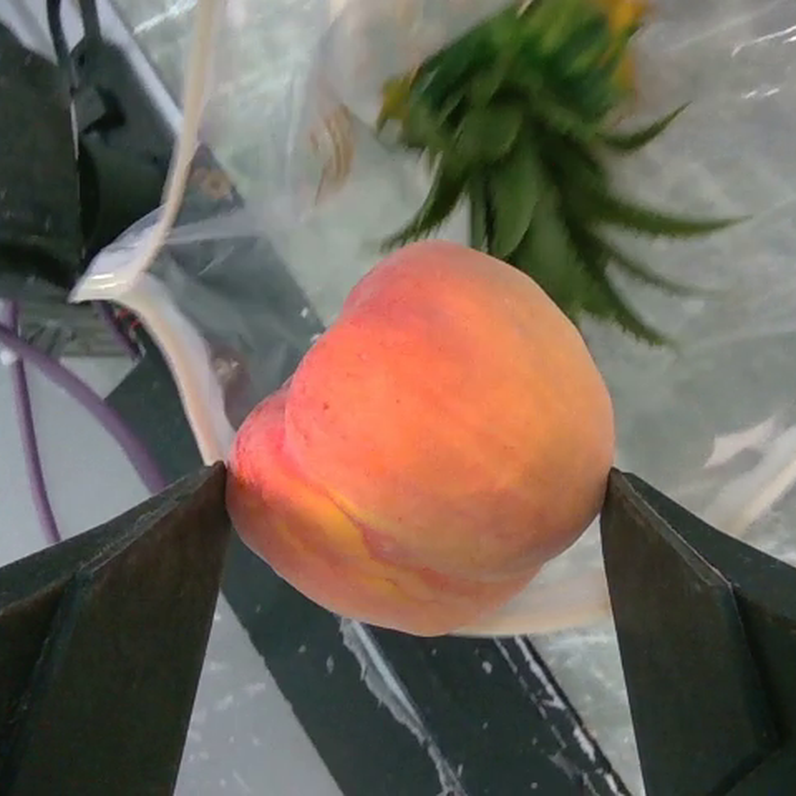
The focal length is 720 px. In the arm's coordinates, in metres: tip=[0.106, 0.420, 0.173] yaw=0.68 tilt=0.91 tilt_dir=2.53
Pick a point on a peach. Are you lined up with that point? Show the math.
Peach: at (430, 433)
Spot straight below the gripper: (421, 485)
Gap right in the picture: about 0.011 m
Gap up in the picture: about 0.013 m
Picture right, in the arm's axes = (cos(yaw), sin(yaw)) = (cos(0.68), sin(0.68)) = (0.778, 0.629)
Picture up, in the arm's axes = (-sin(yaw), cos(yaw)) = (-0.629, 0.778)
Move = gap right * picture right + gap up * picture up = 0.011 * (0.778, 0.629) + 0.013 * (-0.629, 0.778) = (0.000, 0.017) m
New position = tip + move = (0.106, 0.420) + (0.000, 0.017) = (0.106, 0.437) m
Distance to move = sqrt(0.000^2 + 0.017^2) = 0.017 m
Lined up (within 0.02 m)? 0.017 < 0.02, so yes
